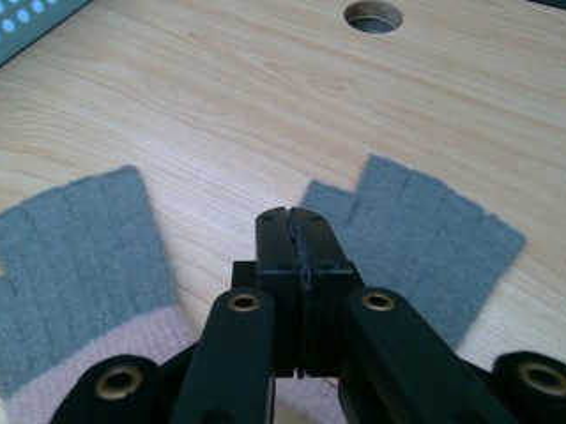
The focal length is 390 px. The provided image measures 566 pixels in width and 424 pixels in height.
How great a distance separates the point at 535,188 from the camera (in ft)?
0.800

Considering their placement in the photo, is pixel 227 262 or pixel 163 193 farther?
pixel 163 193

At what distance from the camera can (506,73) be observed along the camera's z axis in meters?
0.299

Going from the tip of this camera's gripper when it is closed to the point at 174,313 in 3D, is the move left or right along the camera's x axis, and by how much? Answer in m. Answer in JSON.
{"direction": "left", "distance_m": 0.057}

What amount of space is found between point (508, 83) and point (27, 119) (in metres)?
0.351

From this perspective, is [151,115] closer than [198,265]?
No

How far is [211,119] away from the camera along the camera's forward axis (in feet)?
0.874

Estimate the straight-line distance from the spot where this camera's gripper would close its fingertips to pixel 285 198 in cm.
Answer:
12.1

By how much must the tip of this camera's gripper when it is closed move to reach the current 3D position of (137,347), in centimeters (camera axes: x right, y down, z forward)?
(-7.2, 6.0, 7.0)

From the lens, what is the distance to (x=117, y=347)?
7.14 inches

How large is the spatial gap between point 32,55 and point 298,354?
34.2 cm

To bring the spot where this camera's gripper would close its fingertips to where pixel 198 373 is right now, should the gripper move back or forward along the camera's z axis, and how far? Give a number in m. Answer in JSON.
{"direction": "back", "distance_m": 0.059}

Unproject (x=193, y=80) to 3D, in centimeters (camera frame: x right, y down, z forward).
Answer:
(-6.8, -10.0, 28.8)

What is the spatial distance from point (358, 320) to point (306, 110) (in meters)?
0.226

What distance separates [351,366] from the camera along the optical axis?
2.91 inches

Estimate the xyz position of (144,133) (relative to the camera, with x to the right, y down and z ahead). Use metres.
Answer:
(-0.096, -0.054, 0.258)

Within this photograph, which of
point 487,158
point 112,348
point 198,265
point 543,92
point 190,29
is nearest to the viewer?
point 112,348

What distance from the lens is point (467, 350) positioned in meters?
0.191

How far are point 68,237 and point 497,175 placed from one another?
0.849 ft

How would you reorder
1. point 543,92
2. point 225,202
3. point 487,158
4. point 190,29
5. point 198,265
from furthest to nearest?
point 190,29 > point 543,92 > point 487,158 > point 225,202 > point 198,265

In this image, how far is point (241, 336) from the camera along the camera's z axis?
0.062 metres

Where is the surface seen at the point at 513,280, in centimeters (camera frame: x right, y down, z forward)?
(12.2, 3.6, 21.2)

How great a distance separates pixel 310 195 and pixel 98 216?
0.126 meters

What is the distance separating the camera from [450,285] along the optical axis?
208mm

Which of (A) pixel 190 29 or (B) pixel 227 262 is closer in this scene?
(B) pixel 227 262

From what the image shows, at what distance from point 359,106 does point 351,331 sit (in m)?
0.231

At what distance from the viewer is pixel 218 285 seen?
203 mm
